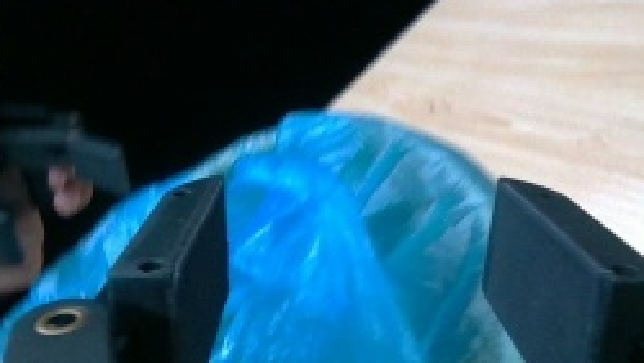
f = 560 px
By what amount is the surface at 16,86 deeper than the surface at 184,351? Give it in centimetres.
The surface at 16,86 is farther by 95.1 centimeters.
What's the 3D distance the surface at 537,14 to the surface at 575,178? Give it in centimetres.
roughly 23.5 centimeters
Give me the range from the camera to the surface at 549,93. Give it in centimetres.
I'd estimate 47.8 centimeters.
The surface at 537,14 is it farther from camera than the surface at 583,96? Yes or no?
Yes.
